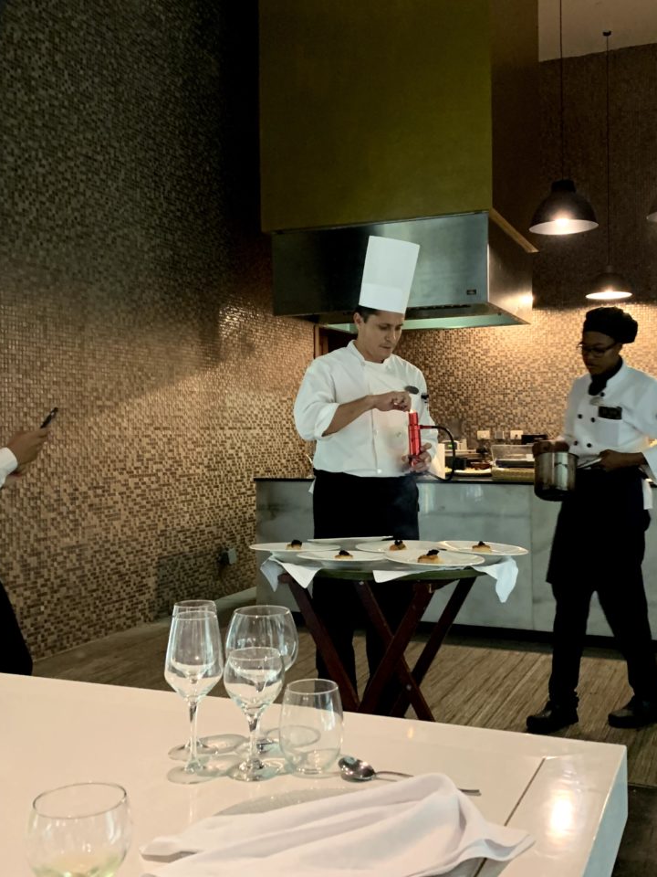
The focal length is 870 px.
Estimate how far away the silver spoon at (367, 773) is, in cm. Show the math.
Edge pixels: (339, 759), (477, 796)
True size across the view ≈ 16.0 cm
Apparent size = √((477 − 339)² + (796 − 759)²) = 143 px
Distance from the camera = focal length × true size / apparent size = 870 × 16.0 / 143 = 97.3 cm
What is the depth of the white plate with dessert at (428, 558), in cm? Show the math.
Edge pixels: (382, 553), (485, 560)
True size across the view ≈ 27.1 cm
Apparent size = √((485 − 382)² + (560 − 553)²) = 103 px
Distance from the camera = focal length × true size / apparent size = 870 × 27.1 / 103 = 228.9 cm
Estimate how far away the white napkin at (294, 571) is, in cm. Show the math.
Edge pixels: (260, 567), (315, 576)
True size across the view ≈ 14.7 cm
Apparent size = √((315 − 260)² + (576 − 567)²) = 56 px
Distance from the camera = focal length × true size / apparent size = 870 × 14.7 / 56 = 228.4 cm
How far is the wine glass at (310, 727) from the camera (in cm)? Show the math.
Edge pixels: (310, 678), (310, 777)
True size across the view ≈ 10.9 cm
Apparent size = 777 − 678 = 99 px
Distance from the camera = focal length × true size / apparent size = 870 × 10.9 / 99 = 95.8 cm
